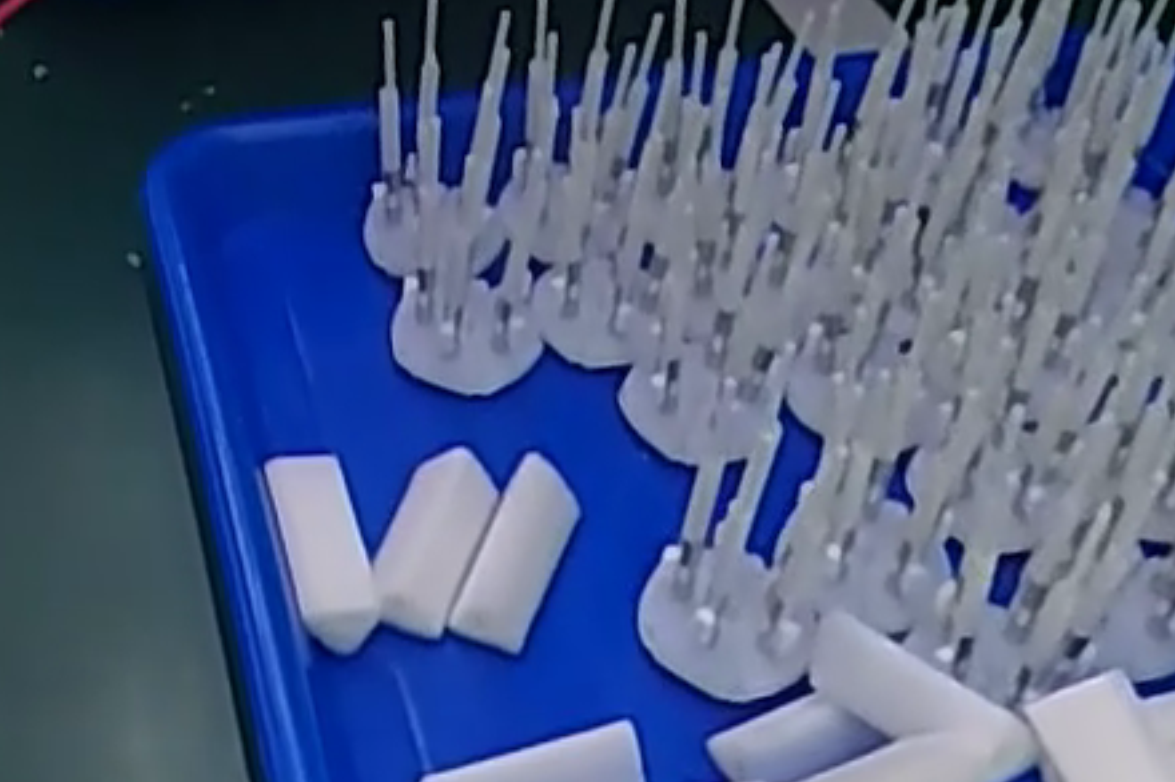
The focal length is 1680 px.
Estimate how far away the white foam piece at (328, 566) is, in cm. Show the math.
Edge pixels: (298, 455), (350, 654)
Real size ≈ 4.7 cm
Size in the image = √((350 − 298)² + (654 − 455)²) = 206 px
Distance from the camera = focal length × real size / size in the image = 1680 × 4.7 / 206 = 38.3 cm
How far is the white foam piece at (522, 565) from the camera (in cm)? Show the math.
Edge pixels: (557, 470), (479, 644)
Real size ≈ 4.4 cm
Size in the image = √((557 − 479)² + (644 − 470)²) = 191 px
Distance from the camera = focal length × real size / size in the image = 1680 × 4.4 / 191 = 38.7 cm
